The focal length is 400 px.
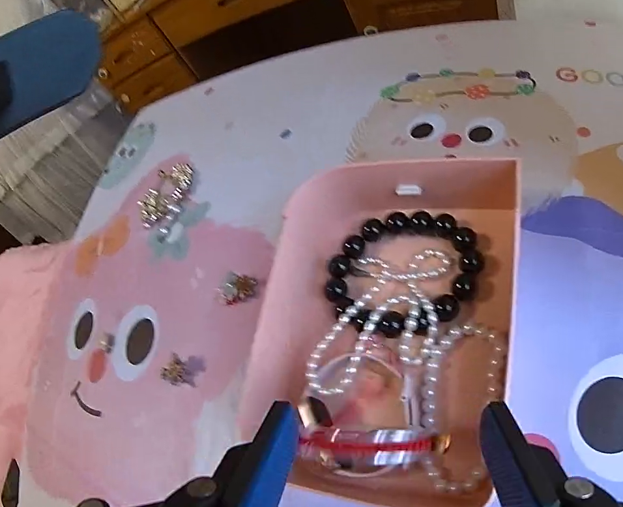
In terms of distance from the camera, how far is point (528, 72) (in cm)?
27.4

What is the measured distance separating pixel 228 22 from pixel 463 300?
974 mm

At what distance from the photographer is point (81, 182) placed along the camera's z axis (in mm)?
1481

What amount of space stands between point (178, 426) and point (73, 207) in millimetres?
1714

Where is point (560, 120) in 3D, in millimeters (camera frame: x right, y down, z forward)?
(174, -104, 238)

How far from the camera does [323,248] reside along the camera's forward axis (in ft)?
0.848

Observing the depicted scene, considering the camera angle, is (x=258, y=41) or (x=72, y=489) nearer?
(x=72, y=489)

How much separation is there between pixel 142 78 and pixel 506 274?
124.4 cm

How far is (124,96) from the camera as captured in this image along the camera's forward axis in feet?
3.846

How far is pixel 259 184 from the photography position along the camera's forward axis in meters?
0.337

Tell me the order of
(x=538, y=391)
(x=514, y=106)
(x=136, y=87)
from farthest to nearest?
(x=136, y=87) > (x=514, y=106) > (x=538, y=391)

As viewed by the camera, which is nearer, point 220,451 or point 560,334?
point 560,334

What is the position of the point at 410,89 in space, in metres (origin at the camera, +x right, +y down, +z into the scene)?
(0.080, -0.145, 0.318)

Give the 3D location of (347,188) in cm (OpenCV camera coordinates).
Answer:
(2.1, -4.0, 24.5)

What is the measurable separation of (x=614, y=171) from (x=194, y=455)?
0.345m

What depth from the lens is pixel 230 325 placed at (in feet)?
0.914

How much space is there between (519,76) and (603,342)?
229 millimetres

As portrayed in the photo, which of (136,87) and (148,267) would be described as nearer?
(148,267)

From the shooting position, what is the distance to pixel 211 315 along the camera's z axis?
29.3 cm

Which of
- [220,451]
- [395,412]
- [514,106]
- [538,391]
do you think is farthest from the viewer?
[514,106]

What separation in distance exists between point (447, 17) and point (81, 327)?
2.928ft

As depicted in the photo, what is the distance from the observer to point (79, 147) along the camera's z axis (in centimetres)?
127.2

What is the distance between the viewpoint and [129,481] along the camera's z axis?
261 millimetres
